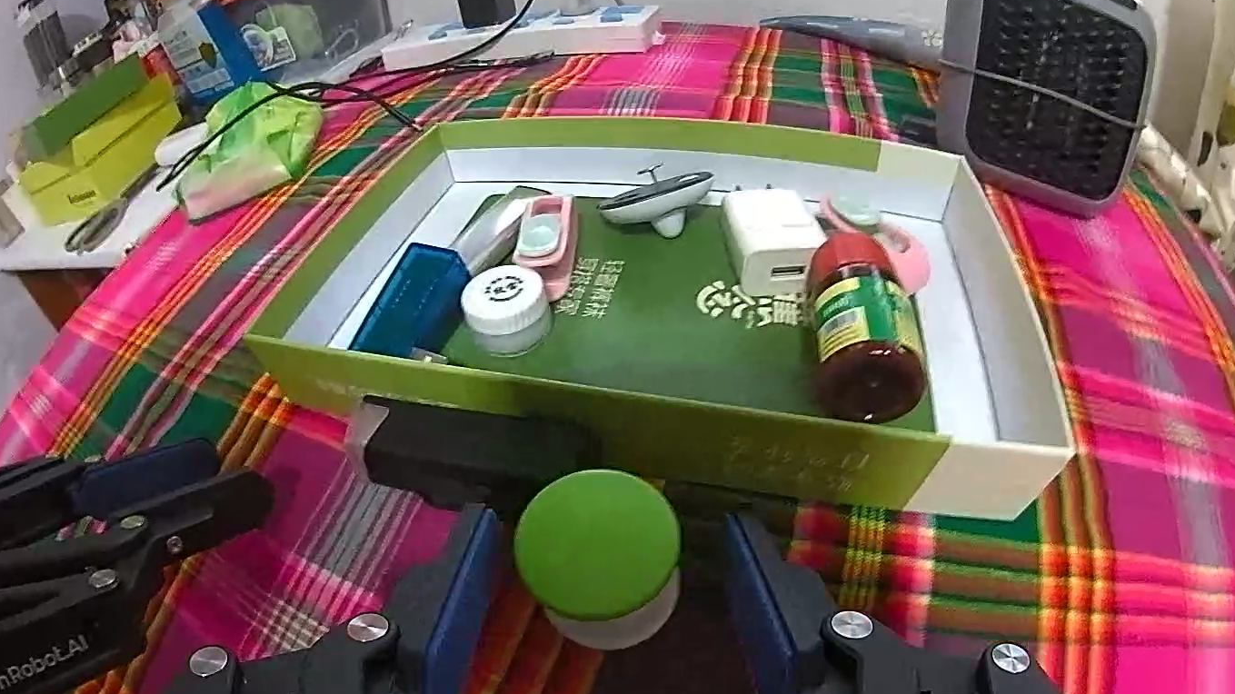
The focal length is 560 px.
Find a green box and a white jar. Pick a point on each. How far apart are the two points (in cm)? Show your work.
Green box: pixel (790, 464), depth ≈ 12.7 cm
White jar: pixel (508, 310), depth ≈ 16.9 cm
Gap in the image plane ≈ 8.4 cm
Depth gap = 16.9 − 12.7 = 4.2 cm
Total distance = √(gap in the image plane² + depth gap²) = √(8.4² + 4.2²) = 9.4 cm
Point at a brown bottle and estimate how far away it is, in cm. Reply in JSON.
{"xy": [867, 342], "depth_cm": 13.1}
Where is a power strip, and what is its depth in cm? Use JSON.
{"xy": [517, 33], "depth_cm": 39.7}
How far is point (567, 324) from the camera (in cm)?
18.8
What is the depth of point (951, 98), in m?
0.212
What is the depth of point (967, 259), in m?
0.178
